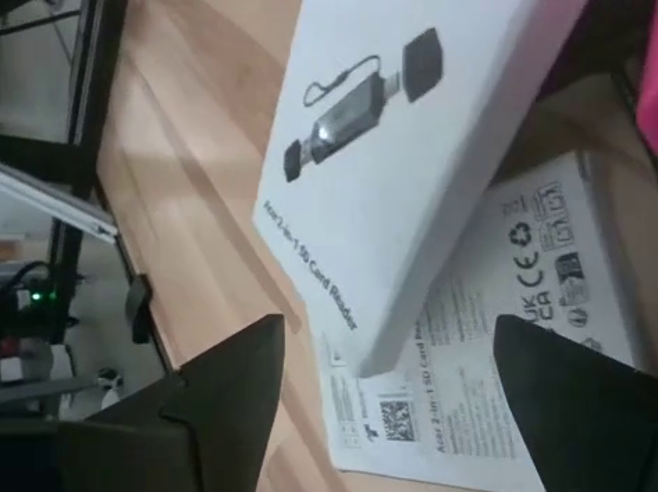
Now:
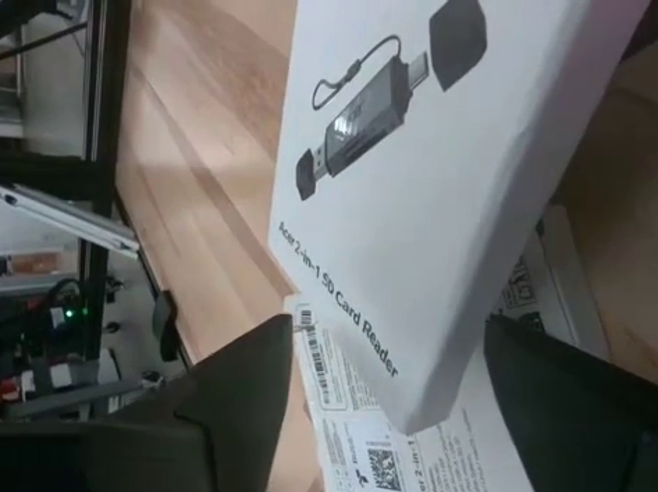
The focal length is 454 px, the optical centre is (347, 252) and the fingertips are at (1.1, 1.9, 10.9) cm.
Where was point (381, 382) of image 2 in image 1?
[346, 337]
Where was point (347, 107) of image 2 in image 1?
[333, 108]
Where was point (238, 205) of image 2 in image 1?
[224, 195]
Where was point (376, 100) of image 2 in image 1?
[357, 105]
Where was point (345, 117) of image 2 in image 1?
[331, 115]
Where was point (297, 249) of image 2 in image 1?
[279, 224]
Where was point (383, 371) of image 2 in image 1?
[344, 326]
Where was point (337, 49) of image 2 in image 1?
[329, 60]
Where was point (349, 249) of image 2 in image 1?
[328, 226]
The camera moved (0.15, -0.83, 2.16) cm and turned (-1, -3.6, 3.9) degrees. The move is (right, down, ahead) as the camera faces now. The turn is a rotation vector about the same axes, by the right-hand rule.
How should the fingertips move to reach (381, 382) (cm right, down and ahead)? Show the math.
Same point in image 1: (346, 337)
Lens distortion: small
Corrected for the turn = (346, 337) rotated by (1, 3.6, -3.9) degrees = (380, 328)
Disparity in y = 328 - 382 = -54 px
Pixels from centre = 328 - 252 = 76 px
Depth = (focal length * move down - pixels from centre * move ahead) / disparity = (454 * (-0.83) - 76 * 2.16) / (-54) = (-376.82 - 164.16) / (-54) = -540.98 / (-54) = 10.0 cm
Right of the camera = (x - centre x) * depth / focal length = (381 - 347) * 10.0 / 454 = 0.7 cm
Down from the camera = (y - centre y) * depth / focal length = (382 - 252) * 10.0 / 454 = 2.9 cm
From the fingertips = (right, down, depth) - fingertips = (0.7, 2.9, 10.0) - (1.1, 1.9, 10.9) = (-0.4, 1.0, -0.9) cm
Is that point where the fingertips would close? yes
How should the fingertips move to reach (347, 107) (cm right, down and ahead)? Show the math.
Same point in image 1: (333, 108)
Lens distortion: small
Corrected for the turn = (333, 108) rotated by (1, 3.6, -3.9) degrees = (351, 100)
Disparity in y = 100 - 107 = -7 px, too small to triangulate
Estimated depth ≈ 10.2 cm
Right of the camera = (x - centre x) * depth / focal length = (347 - 347) * 10.2 / 454 = 0.0 cm
Down from the camera = (y - centre y) * depth / focal length = (107 - 252) * 10.2 / 454 = -3.3 cm
From the fingertips = (right, down, depth) - fingertips = (0.0, -3.3, 10.2) - (1.1, 1.9, 10.9) = (-1.1, -5.2, -0.7) cm
Is that point where the fingertips would close? no
